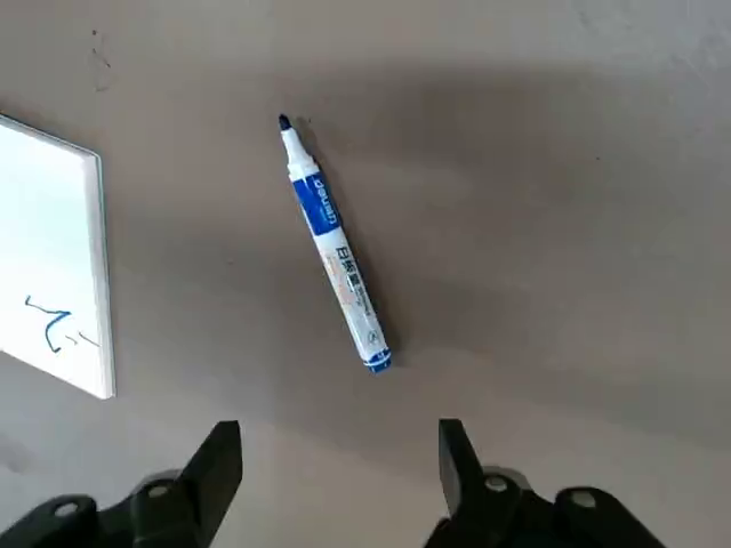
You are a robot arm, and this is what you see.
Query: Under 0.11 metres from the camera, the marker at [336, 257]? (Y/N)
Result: N.
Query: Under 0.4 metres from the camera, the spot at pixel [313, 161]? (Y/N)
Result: Y.
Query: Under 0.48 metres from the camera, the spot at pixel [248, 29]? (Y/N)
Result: Y.
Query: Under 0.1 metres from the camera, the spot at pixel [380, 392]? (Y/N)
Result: N.
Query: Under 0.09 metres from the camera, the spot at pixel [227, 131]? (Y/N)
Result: N.
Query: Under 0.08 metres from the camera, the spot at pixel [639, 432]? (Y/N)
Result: N.
